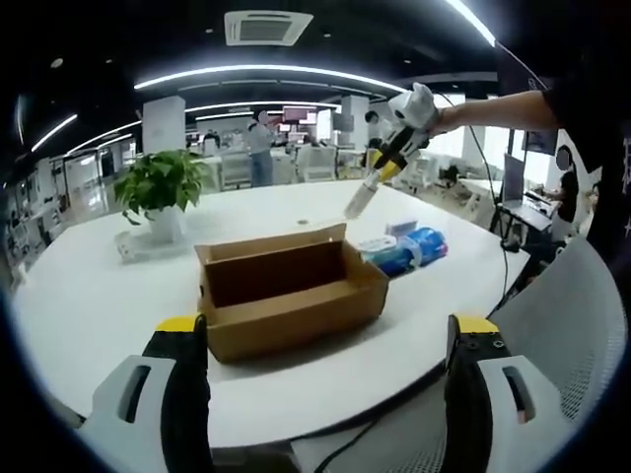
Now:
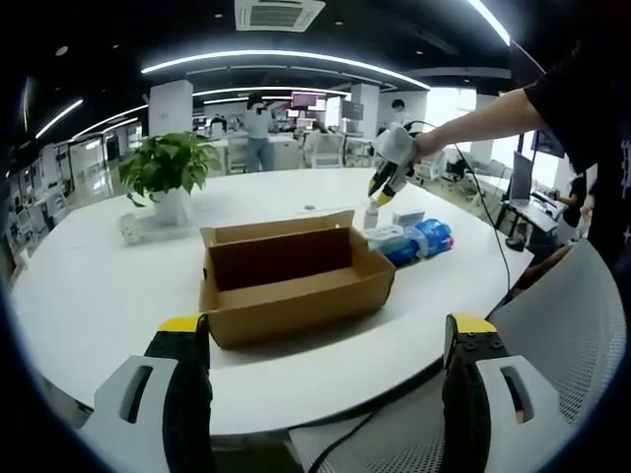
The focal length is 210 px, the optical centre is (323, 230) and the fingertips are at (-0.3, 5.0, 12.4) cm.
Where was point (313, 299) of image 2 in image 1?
[309, 312]
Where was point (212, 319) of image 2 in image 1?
[210, 334]
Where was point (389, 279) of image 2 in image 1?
[384, 289]
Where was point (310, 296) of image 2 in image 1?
[306, 309]
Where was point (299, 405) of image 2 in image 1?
[299, 416]
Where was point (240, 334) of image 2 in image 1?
[237, 349]
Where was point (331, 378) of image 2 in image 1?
[331, 389]
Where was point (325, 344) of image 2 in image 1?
[323, 356]
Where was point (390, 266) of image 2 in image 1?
[384, 277]
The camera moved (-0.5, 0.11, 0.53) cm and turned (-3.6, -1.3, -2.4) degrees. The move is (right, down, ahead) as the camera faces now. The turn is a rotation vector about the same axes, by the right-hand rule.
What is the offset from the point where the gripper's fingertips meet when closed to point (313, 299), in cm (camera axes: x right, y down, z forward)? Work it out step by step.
In image 1: (309, 312)
Lens distortion: small
With the camera's turn undone = (309, 312) rotated by (3.6, 1.3, 2.4) degrees = (311, 297)
Disparity in x = 311 - 313 = -2 px, too small to triangulate
Depth: about 26.9 cm
Right of the camera: about -1.5 cm
Down from the camera: about 9.1 cm
Offset = (right, down, depth) - fingertips = (-1.5, 9.1, 26.9) - (-0.3, 5.0, 12.4) = (-1.2, 4.1, 14.5) cm
Between the fingers? no
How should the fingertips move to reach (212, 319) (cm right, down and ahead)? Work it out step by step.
In image 1: (210, 334)
Lens distortion: too large to triangulate
Depth: about 22.2 cm
Right of the camera: about -14.2 cm
Down from the camera: about 11.3 cm
Offset = (right, down, depth) - fingertips = (-14.2, 11.3, 22.2) - (-0.3, 5.0, 12.4) = (-13.9, 6.3, 9.8) cm
Between the fingers? no
